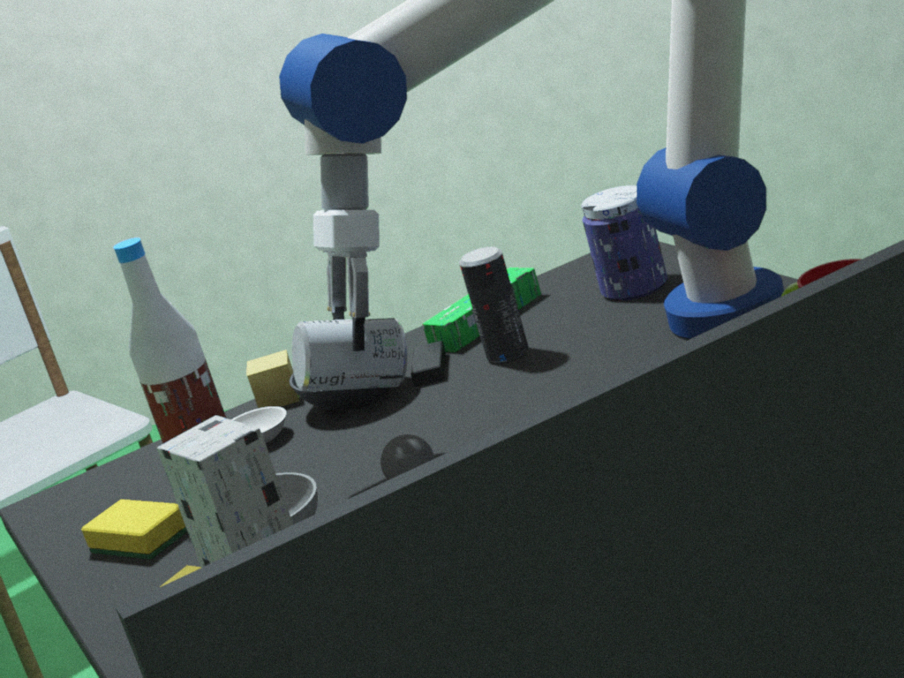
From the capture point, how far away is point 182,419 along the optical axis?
5.859ft

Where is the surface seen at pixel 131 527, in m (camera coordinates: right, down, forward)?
(-0.340, 0.200, 1.736)

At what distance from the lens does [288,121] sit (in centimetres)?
422.1

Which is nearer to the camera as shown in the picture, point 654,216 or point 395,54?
point 395,54

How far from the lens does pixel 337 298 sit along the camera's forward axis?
1.77m

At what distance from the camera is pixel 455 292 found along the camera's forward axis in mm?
4344

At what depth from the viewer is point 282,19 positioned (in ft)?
13.52

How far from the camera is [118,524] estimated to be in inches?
68.98

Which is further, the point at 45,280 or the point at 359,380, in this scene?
the point at 45,280

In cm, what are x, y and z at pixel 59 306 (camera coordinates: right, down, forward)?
(-108.2, -8.9, 450.7)

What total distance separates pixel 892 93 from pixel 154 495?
8.747 feet

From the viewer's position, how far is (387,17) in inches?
67.13

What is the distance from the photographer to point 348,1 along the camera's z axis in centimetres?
408.3

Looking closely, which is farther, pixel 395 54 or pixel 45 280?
pixel 45 280

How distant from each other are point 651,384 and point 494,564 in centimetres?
17.2

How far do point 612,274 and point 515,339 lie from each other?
170 mm

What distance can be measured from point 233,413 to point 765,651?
3.132 feet
